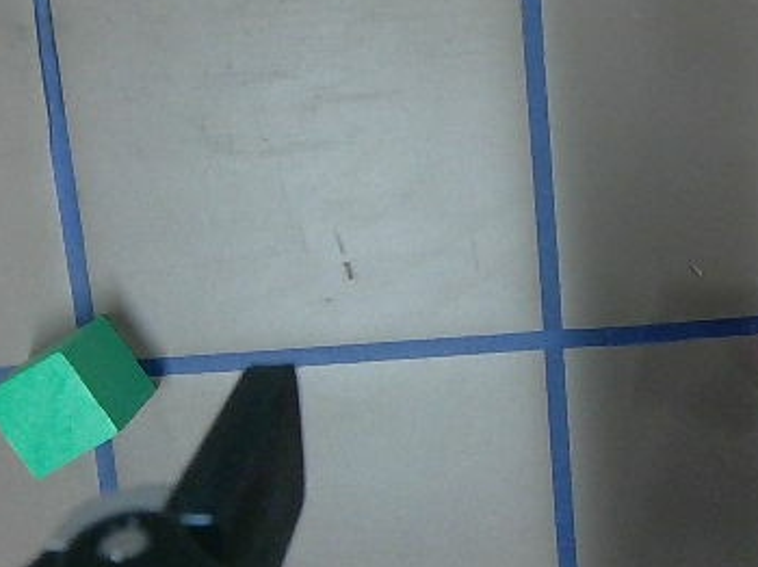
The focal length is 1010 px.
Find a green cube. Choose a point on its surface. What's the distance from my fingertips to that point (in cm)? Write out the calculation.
Where the fingertips would meet: at (603, 381), depth ~ 15.9 cm
Green cube: at (83, 388), depth ~ 47.0 cm
Ahead = object depth - fingertip depth = 47.0 - 15.9 = 31.1 cm
Right of the fingertips ~ -21.9 cm
Down from the fingertips ~ 7.9 cm
Straight-line distance = sqrt(ahead**2 + right**2 + down**2) = sqrt(31.1**2 + (-21.9)**2 + 7.9**2) = 38.8 cm
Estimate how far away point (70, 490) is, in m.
0.532
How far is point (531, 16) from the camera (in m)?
0.493
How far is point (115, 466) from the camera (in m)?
0.530
